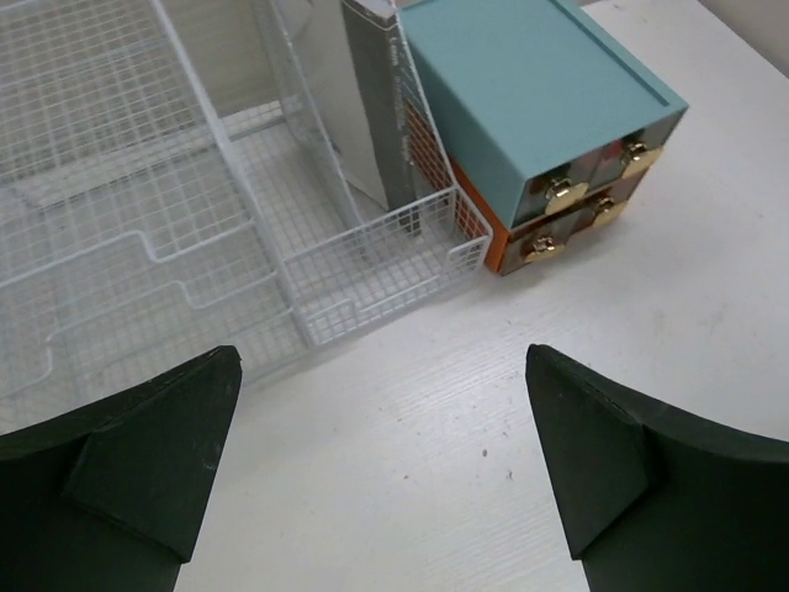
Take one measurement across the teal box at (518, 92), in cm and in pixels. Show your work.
True span ≈ 17.4 cm
Endpoints: (439, 129), (620, 45)
Span in pixels = sqrt((620 - 439)^2 + (129 - 45)^2) = 200 px
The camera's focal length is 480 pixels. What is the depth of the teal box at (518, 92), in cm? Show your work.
Depth = focal length * true span / span in pixels = 480 * 17.4 / 200 = 41.8 cm
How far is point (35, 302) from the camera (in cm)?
49.0
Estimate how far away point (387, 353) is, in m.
0.458
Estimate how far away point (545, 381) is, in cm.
13.1
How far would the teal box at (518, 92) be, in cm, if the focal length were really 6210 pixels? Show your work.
Depth = focal length * true span / span in pixels = 6210 * 17.4 / 200 = 540.3 cm
